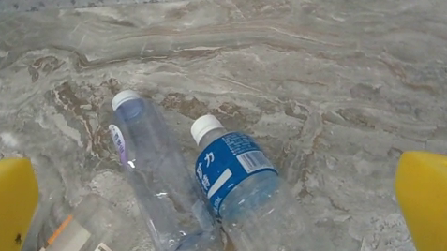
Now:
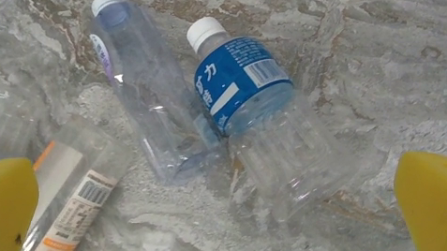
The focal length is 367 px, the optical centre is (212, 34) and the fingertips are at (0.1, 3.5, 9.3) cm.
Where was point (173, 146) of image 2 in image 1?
[174, 223]
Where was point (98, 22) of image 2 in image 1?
[118, 114]
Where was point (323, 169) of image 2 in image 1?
out of view
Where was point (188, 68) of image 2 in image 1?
[190, 159]
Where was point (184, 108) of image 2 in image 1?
[184, 194]
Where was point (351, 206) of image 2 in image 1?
out of view
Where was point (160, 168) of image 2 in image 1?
[162, 243]
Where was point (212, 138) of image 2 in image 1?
[207, 223]
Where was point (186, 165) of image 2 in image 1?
[184, 242]
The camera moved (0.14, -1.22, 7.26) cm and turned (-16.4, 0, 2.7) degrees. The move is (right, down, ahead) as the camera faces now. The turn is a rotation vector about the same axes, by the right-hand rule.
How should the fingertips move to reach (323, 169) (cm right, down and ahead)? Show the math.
Match in image 1: out of view, so can't triangulate
Depth by eye: about 26.9 cm
Right of the camera: about 8.3 cm
Down from the camera: about 10.0 cm
Offset = (right, down, depth) - fingertips = (8.3, 10.0, 26.9) - (0.1, 3.5, 9.3) = (8.2, 6.5, 17.6) cm
Between the fingers? no
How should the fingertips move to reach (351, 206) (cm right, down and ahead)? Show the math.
Match in image 1: out of view, so can't triangulate
Depth by eye: about 25.3 cm
Right of the camera: about 9.7 cm
Down from the camera: about 12.0 cm
Offset = (right, down, depth) - fingertips = (9.7, 12.0, 25.3) - (0.1, 3.5, 9.3) = (9.6, 8.5, 16.0) cm
Between the fingers? no
